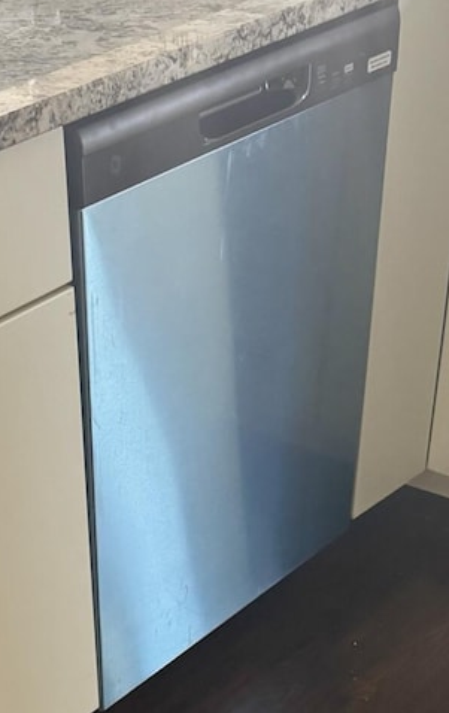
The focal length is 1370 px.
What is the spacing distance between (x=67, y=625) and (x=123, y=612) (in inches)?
3.8

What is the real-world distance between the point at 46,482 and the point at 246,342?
0.35 metres

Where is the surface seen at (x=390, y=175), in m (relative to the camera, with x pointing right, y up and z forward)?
(0.23, 0.25, 1.91)

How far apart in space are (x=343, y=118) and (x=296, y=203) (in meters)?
0.13

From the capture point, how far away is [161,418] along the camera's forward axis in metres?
1.62

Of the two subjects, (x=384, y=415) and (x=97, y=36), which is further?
(x=384, y=415)

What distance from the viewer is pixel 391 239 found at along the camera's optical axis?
6.46 feet

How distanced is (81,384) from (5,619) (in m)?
0.27

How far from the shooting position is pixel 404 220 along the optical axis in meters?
1.98

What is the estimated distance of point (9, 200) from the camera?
134 centimetres

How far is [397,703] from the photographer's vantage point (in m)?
1.89

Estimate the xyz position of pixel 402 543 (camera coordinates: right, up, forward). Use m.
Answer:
(0.29, -0.31, 2.25)

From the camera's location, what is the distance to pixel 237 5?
63.5 inches

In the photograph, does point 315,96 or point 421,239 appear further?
point 421,239

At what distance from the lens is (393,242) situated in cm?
198

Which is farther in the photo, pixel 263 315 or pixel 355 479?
pixel 355 479

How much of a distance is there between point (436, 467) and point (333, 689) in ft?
1.63

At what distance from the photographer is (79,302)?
145 cm

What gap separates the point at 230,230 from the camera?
5.33ft

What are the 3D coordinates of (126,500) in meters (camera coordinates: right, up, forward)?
(-0.12, -0.17, 1.61)

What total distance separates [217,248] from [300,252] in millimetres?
184
